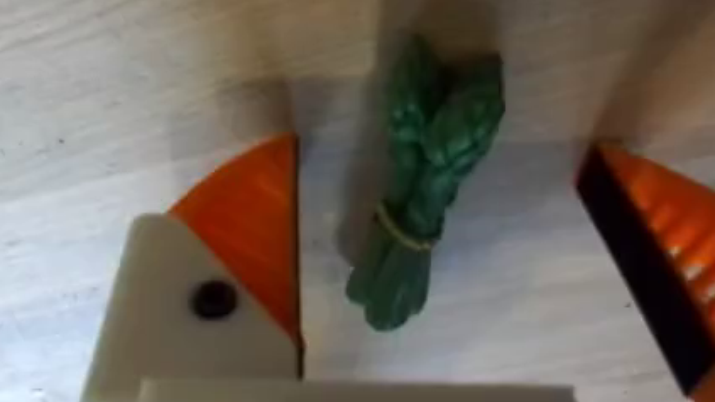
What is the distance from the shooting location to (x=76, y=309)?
22.6 cm

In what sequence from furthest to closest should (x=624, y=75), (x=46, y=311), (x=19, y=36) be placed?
(x=46, y=311)
(x=624, y=75)
(x=19, y=36)

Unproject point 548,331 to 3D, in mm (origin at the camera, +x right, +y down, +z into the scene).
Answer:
(73, 50, 250)

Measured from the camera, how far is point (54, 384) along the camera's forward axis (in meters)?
0.24

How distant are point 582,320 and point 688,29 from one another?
0.11 metres

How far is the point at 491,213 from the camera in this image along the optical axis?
0.715ft

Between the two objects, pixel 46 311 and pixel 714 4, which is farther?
pixel 46 311

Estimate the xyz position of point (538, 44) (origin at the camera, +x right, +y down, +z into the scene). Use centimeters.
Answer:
(5.1, -4.5, 18.1)

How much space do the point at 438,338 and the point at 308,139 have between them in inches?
4.00

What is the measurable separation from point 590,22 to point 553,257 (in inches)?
3.43

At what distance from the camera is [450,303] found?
23.8 centimetres

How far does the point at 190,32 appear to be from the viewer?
0.17 meters

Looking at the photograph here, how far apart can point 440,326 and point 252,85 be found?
0.398ft

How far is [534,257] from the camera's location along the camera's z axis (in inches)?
9.04

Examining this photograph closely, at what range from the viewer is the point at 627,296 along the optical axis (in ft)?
0.80

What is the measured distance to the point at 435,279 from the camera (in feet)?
0.76

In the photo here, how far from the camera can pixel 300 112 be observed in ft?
0.61

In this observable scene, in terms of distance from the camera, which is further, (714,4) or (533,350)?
(533,350)

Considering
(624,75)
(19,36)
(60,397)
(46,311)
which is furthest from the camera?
(60,397)

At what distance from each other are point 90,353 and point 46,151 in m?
0.09

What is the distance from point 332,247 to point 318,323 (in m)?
0.04

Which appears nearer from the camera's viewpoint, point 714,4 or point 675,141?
point 714,4

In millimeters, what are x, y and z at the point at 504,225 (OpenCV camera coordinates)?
(50, 8, 221)
